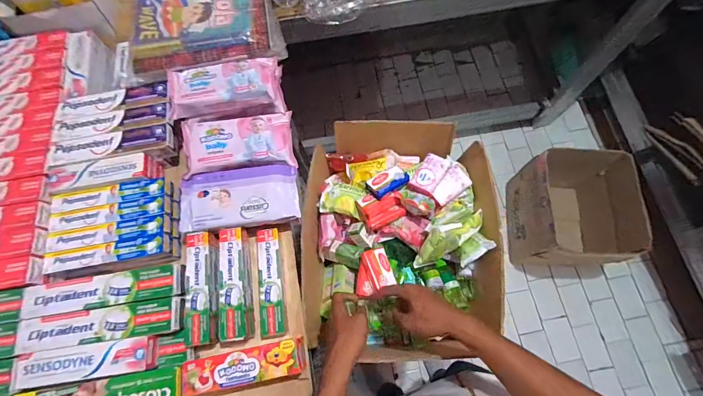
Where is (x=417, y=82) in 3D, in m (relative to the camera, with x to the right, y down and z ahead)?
(0.317, -0.555, 1.621)

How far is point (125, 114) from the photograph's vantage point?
611mm

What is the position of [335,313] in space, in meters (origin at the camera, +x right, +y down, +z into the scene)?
(-0.025, 0.184, 0.537)

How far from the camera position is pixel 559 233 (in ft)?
4.680

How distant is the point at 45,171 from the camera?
572 millimetres

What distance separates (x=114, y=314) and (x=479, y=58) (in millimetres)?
1688

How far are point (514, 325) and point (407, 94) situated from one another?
1.083m

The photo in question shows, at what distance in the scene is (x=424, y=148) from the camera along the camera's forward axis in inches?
28.11

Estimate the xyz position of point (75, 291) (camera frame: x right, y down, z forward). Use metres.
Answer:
(-0.411, 0.139, 0.503)

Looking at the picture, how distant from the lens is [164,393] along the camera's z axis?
1.471ft

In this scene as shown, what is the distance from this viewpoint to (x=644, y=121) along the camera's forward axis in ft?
4.042

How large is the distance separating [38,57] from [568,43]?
1653 mm

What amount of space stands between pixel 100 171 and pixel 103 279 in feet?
0.621

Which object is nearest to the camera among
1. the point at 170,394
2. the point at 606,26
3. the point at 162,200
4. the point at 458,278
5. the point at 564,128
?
the point at 170,394

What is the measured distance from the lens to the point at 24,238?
541mm

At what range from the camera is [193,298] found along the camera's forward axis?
1.663 feet

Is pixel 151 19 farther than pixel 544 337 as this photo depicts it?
No

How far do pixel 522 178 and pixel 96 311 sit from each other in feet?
4.154

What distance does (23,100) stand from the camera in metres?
0.632

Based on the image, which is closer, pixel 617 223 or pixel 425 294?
pixel 425 294

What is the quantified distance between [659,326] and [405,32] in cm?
156.1

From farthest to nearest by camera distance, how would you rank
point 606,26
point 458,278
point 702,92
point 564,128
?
point 564,128
point 606,26
point 702,92
point 458,278
